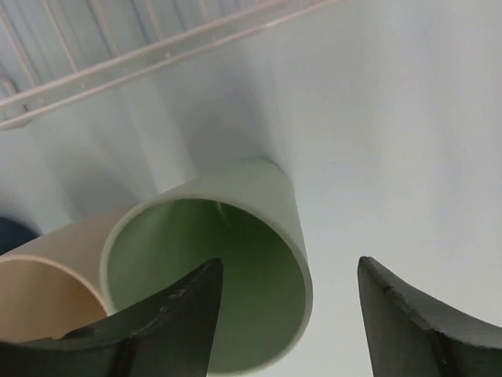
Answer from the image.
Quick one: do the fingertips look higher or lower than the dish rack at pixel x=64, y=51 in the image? lower
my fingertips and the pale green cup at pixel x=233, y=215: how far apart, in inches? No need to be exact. 5
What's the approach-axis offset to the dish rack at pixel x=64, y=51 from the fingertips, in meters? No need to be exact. 0.15
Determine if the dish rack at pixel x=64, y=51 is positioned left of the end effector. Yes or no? yes
